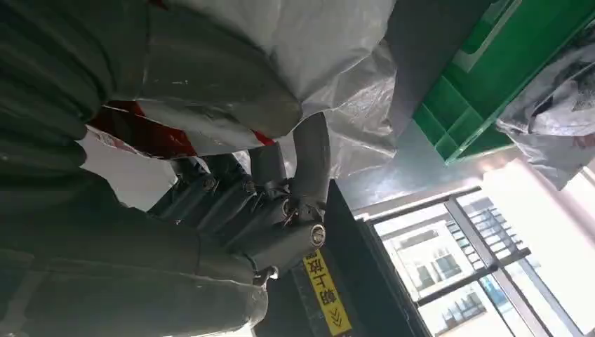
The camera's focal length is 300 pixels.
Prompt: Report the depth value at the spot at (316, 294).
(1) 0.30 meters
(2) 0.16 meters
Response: (1) 0.30 meters

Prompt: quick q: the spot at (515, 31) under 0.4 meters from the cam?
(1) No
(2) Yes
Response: (2) Yes

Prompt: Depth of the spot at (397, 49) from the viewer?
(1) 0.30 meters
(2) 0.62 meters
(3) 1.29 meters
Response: (1) 0.30 meters

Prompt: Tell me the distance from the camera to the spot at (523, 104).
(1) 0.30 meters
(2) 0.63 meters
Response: (1) 0.30 meters

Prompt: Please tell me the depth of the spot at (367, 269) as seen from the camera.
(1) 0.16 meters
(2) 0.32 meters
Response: (2) 0.32 meters

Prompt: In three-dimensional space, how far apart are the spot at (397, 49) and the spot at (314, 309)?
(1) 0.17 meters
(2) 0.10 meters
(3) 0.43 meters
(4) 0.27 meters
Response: (4) 0.27 meters

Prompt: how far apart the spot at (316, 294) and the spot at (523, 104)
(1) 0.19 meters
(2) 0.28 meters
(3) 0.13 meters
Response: (2) 0.28 meters

